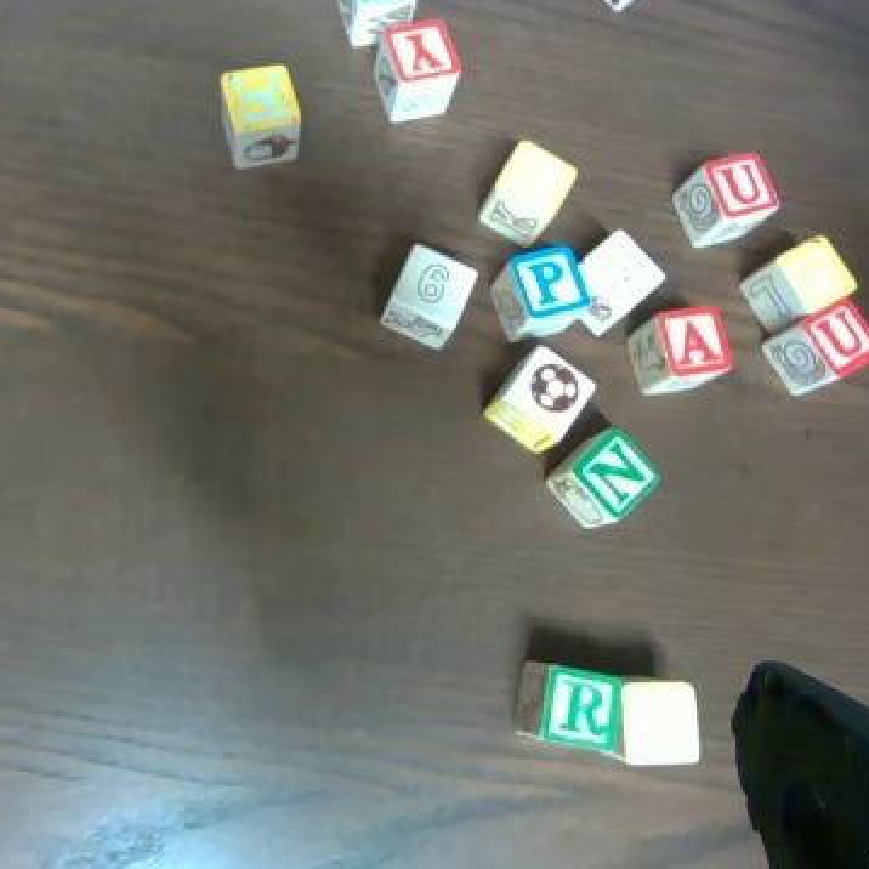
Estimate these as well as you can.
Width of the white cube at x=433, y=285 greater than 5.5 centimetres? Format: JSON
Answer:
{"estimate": false}
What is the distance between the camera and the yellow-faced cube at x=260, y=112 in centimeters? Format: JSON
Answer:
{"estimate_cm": 34.0}
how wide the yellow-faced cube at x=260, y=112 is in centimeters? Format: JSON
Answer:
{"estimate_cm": 3.4}
